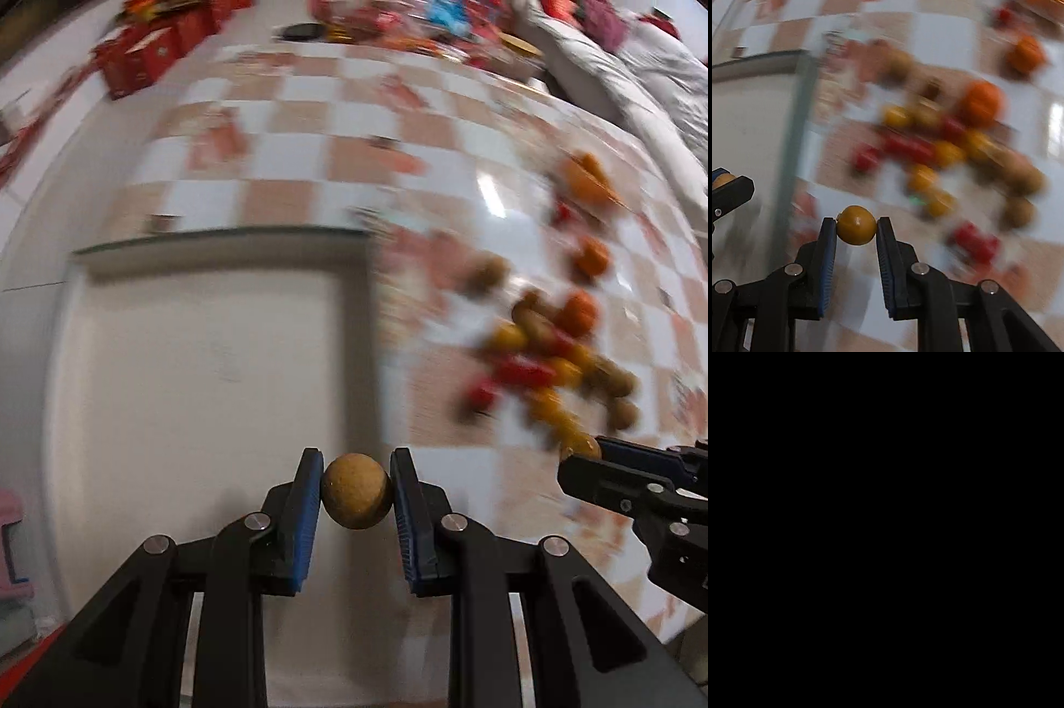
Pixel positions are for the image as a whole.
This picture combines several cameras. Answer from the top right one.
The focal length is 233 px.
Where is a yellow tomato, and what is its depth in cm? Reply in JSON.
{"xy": [857, 225], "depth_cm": 11.2}
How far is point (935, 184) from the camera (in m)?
0.164
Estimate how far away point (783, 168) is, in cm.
19.4
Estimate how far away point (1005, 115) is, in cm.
16.1
